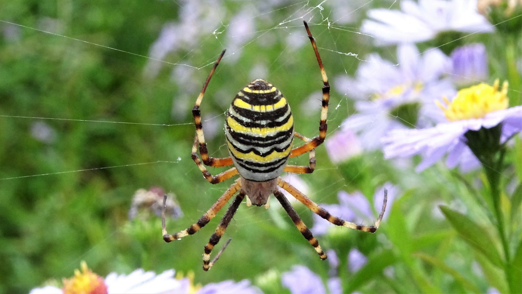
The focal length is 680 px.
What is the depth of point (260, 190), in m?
0.131
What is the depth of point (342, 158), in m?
0.132
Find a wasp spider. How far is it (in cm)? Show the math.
Pixel: (261, 157)
Opposite edges: (208, 268), (305, 21)
Size in pixels = sqrt((305 - 208)^2 + (268 - 21)^2) = 265 px
Physical size: about 4.1 cm
Depth = focal length * physical size / size in pixels = 680 * 4.1 / 265 = 10.5 cm
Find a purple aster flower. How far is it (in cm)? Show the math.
Pixel: (395, 93)
Opposite edges: (342, 123), (450, 63)
Size in pixels = sqrt((450 - 342)^2 + (123 - 63)^2) = 124 px
Physical size: about 2.5 cm
Depth = focal length * physical size / size in pixels = 680 * 2.5 / 124 = 13.7 cm
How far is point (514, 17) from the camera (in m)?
0.116
